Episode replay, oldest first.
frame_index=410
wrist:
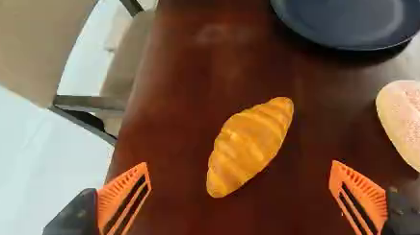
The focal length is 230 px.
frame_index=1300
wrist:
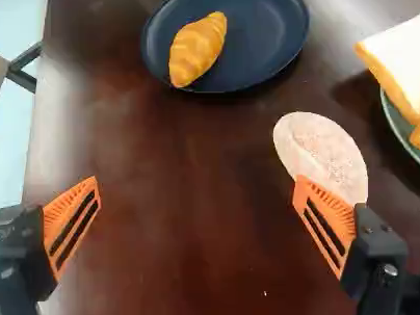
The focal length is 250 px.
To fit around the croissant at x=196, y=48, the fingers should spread 6.5 cm.
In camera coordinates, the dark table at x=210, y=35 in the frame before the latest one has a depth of 37.1 cm.
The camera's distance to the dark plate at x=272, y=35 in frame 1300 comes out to 37.1 cm.
